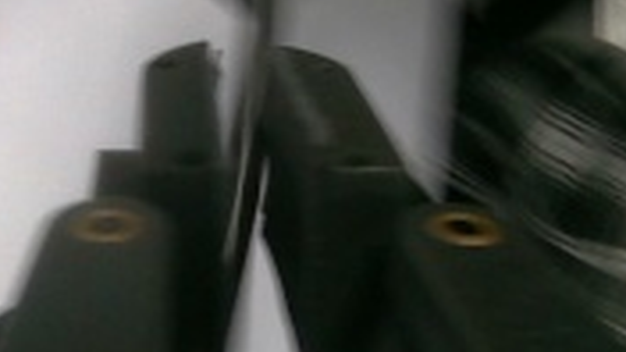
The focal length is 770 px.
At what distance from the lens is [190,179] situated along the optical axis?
8.5cm

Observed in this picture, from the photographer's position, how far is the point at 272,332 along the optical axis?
0.603ft

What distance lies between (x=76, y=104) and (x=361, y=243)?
11.3cm

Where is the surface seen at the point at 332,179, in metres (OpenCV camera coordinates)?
(0.002, 0.000, 0.084)

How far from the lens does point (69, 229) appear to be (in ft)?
0.252

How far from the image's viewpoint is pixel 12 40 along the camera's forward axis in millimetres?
174

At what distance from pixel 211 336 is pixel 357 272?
0.018 m

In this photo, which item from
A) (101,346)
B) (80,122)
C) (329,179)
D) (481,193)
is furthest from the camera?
(481,193)

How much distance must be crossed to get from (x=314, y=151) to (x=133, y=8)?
0.404 feet

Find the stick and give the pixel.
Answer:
[250,112]

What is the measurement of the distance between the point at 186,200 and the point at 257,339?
10.3 cm

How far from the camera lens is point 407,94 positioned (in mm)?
230

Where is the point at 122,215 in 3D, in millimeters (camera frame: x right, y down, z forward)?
(-20, 4, 79)

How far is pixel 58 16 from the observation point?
0.183 meters

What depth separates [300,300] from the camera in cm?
8.9

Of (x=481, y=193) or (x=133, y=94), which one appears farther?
(x=481, y=193)

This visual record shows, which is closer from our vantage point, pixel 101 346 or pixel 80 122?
pixel 101 346

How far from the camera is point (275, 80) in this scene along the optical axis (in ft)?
0.348
